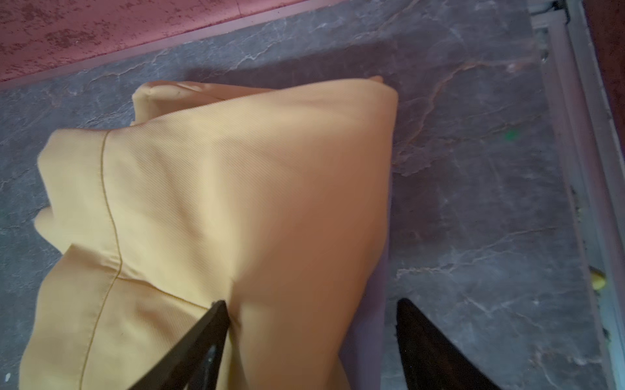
For this image, determine the depth of the surface at (x=102, y=365). Roughly is fine.
Maybe 0.11 m.

Pick the nearer of the surface at (x=191, y=110) and the surface at (x=74, y=59).
The surface at (x=191, y=110) is closer to the camera.

What is the true 3D distance from the surface at (x=239, y=174) to the surface at (x=102, y=365)? Roughly is fine.
Around 0.11 m.

Could you check if the surface at (x=298, y=63) is closer to the camera than 0.08 m?
No.

What's the distance from my viewpoint to the surface at (x=239, y=174)? Roughly is fine.
Depth: 0.10 m.

How far away from the viewer does the surface at (x=299, y=105) sit? Roughly is fine.
Looks like 0.11 m.

Say the depth of the surface at (x=214, y=179). Roughly is fine.
About 0.11 m from the camera.

Can you estimate how far the surface at (x=214, y=179) is from the surface at (x=299, y=105)? Roughly is fine.
0.05 m

